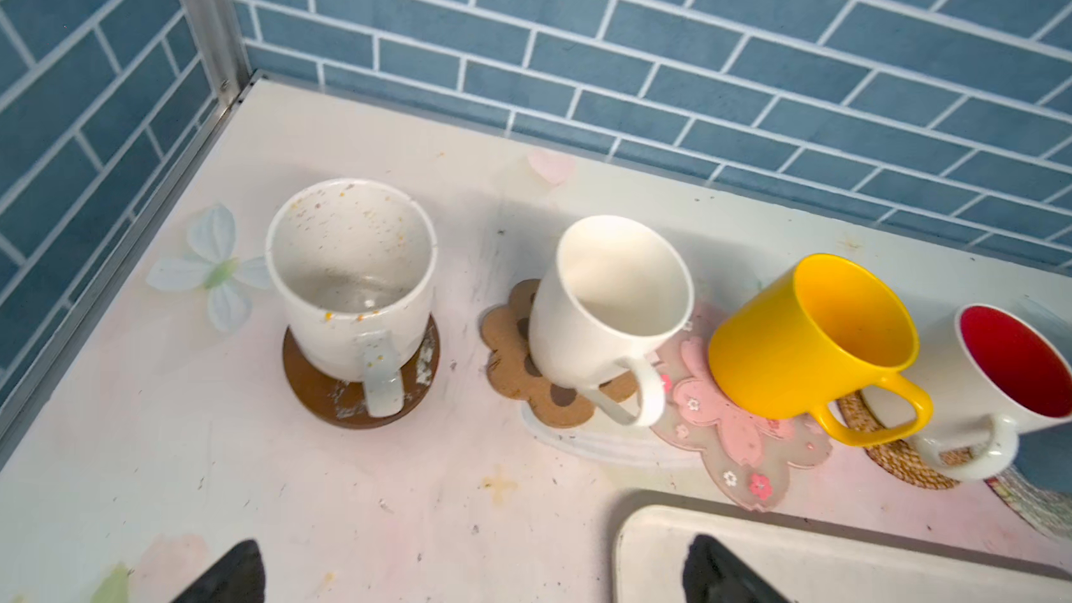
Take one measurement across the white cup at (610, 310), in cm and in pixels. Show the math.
Physical size ≈ 11.2 cm
Edges: (586, 397), (636, 222)
Size in the image = √((636 − 586)² + (397 − 222)²) = 182 px
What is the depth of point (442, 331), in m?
0.330
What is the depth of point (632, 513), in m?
0.285
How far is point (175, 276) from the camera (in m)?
0.317
